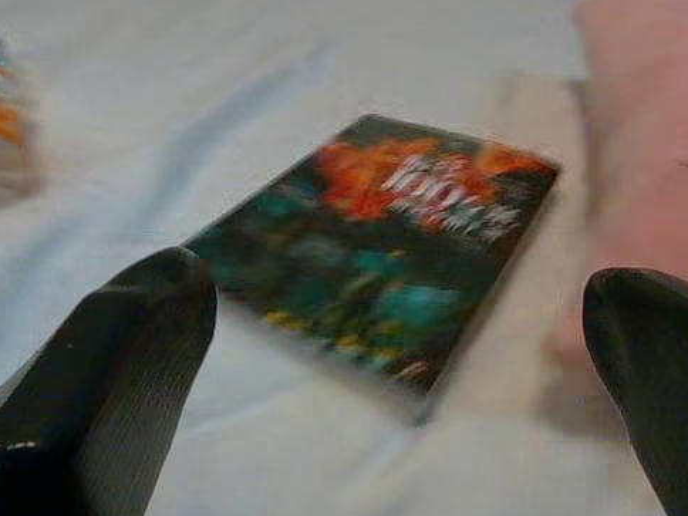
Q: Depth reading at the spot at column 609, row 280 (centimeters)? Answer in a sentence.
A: The spot at column 609, row 280 sits 9.4 centimetres from the camera.
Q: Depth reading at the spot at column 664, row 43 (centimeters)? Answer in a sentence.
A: The spot at column 664, row 43 sits 27.4 centimetres from the camera.
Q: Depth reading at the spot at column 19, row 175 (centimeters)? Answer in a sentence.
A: The spot at column 19, row 175 sits 33.7 centimetres from the camera.
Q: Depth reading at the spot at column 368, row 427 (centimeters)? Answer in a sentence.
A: The spot at column 368, row 427 sits 22.3 centimetres from the camera.
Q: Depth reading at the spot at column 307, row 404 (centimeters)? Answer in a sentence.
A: The spot at column 307, row 404 sits 23.1 centimetres from the camera.
